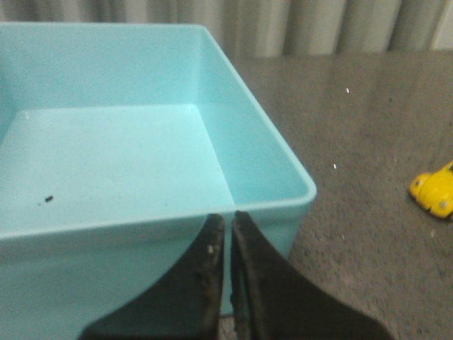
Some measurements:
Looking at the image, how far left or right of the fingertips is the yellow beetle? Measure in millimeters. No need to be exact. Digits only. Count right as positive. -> 198
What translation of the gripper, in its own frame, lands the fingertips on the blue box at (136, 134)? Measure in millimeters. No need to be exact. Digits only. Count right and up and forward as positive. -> (-98, -44, 283)
